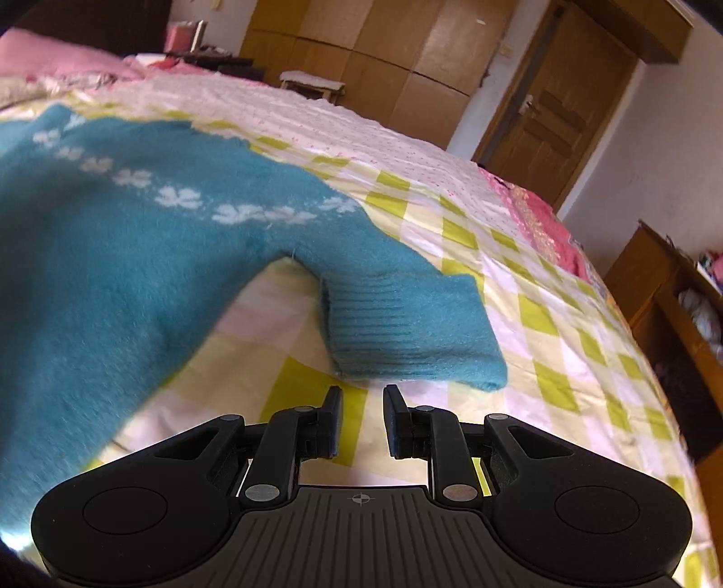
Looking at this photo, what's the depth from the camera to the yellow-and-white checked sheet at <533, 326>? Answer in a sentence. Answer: It's about 0.360 metres away.
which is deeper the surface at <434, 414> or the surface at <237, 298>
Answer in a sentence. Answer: The surface at <237, 298> is deeper.
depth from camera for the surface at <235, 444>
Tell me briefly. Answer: Approximately 0.074 metres.
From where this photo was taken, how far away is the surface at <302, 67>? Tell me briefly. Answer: 1.836 metres, roughly.
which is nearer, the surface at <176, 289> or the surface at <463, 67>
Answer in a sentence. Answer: The surface at <176, 289> sits closer.
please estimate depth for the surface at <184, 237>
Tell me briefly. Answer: About 0.230 metres.
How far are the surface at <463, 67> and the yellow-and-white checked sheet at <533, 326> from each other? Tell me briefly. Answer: roughly 2.110 metres
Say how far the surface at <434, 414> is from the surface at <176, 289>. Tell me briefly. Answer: 0.179 metres
